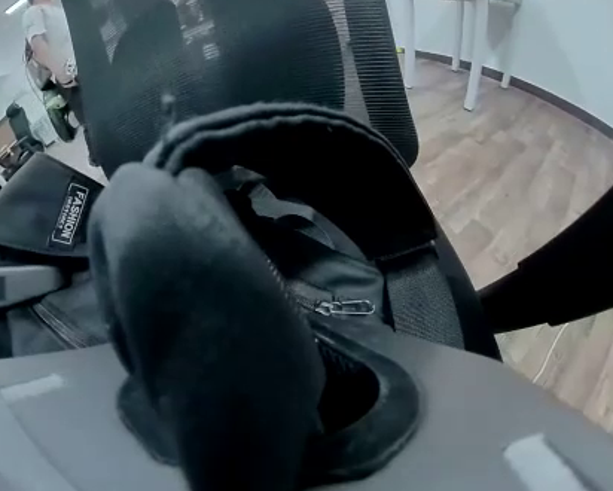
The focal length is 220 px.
Prompt: Check whether pixel column 470, row 255 lies at a greater depth than pixel column 107, row 97.
Response: Yes.

Prompt: Which is farther out, pixel column 398, row 12 or pixel column 118, row 57?
Response: Pixel column 398, row 12.

Prompt: Pixel column 398, row 12 is how far from pixel column 229, row 94 in centimeters?
Response: 279 cm.

Prompt: how much farther is pixel column 229, row 94 compared to pixel column 372, row 34
In centimeters, please.
Response: 4 cm.

